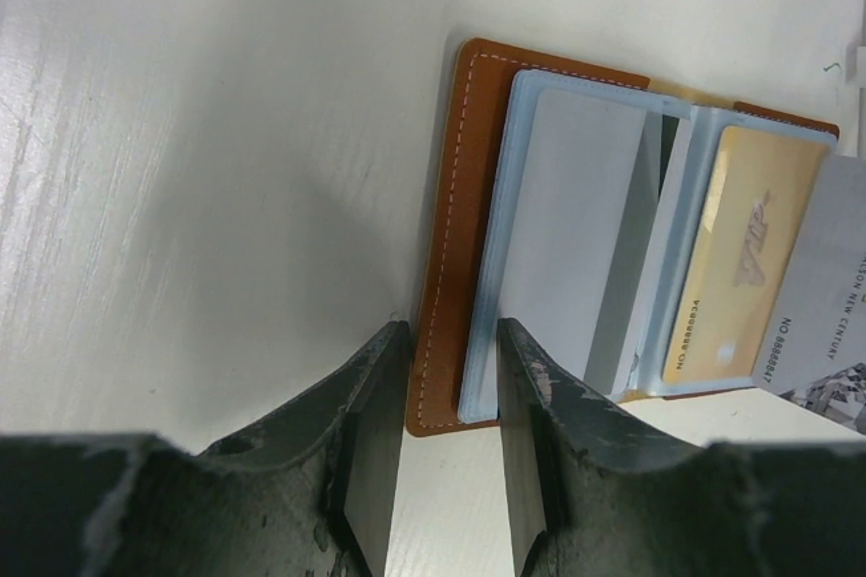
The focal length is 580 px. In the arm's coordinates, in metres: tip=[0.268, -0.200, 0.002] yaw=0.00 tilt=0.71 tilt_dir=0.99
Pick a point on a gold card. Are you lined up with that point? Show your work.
Gold card: pixel (764, 170)
Spot straight below the gripper: (447, 331)
Offset right in the image ≈ 0.111 m
Offset up in the image ≈ 0.035 m
Image right, in the arm's axes = (cos(yaw), sin(yaw)) = (cos(0.00), sin(0.00)) = (1.000, 0.000)
Image up, in the arm's axes = (-sin(yaw), cos(yaw)) = (0.000, 1.000)
Move = offset right × image right + offset up × image up = 0.111 × (1.000, 0.000) + 0.035 × (0.000, 1.000) = (0.111, 0.035) m
Goal = tip + move = (0.268, -0.200) + (0.111, 0.035) = (0.379, -0.165) m
Length of the move = √(0.111² + 0.035²) = 0.116 m
Lined up (within 0.02 m)? 0.116 ≥ 0.02, so no
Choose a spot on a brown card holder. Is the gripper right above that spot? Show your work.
Brown card holder: pixel (490, 61)
Spot straight below the gripper: (447, 331)
Offset right in the image ≈ 0.011 m
Offset up in the image ≈ 0.066 m
Image right, in the arm's axes = (cos(yaw), sin(yaw)) = (cos(0.00), sin(0.00)) = (1.000, 0.000)
Image up, in the arm's axes = (-sin(yaw), cos(yaw)) = (0.000, 1.000)
Move = offset right × image right + offset up × image up = 0.011 × (1.000, 0.000) + 0.066 × (0.000, 1.000) = (0.011, 0.066) m
Goal = tip + move = (0.268, -0.200) + (0.011, 0.066) = (0.279, -0.134) m
Length of the move = √(0.011² + 0.066²) = 0.067 m
Lined up (within 0.02 m)? 0.067 ≥ 0.02, so no
